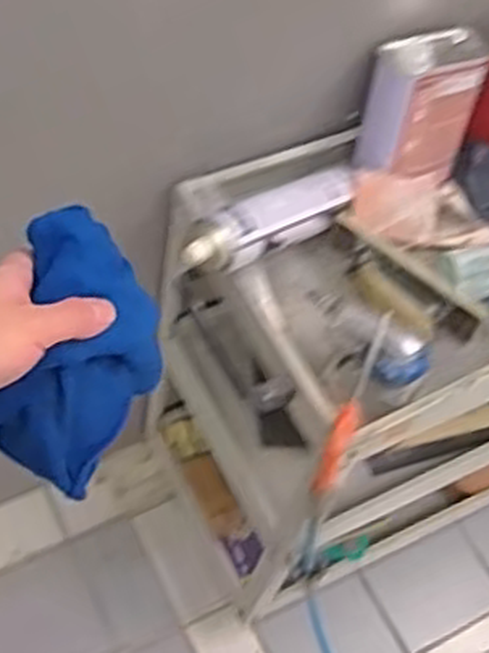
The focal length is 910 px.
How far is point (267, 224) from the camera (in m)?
0.961
